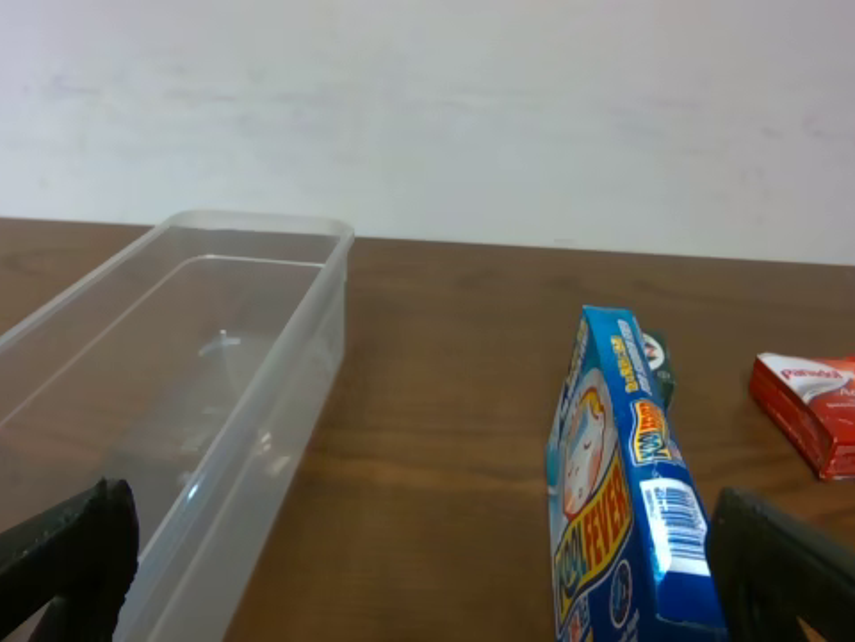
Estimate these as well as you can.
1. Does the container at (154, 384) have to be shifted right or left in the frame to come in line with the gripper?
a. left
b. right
b
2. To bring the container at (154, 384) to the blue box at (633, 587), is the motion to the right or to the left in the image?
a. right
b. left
a
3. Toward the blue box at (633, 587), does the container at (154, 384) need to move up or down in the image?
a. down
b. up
a
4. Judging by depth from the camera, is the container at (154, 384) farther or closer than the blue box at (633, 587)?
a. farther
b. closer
a
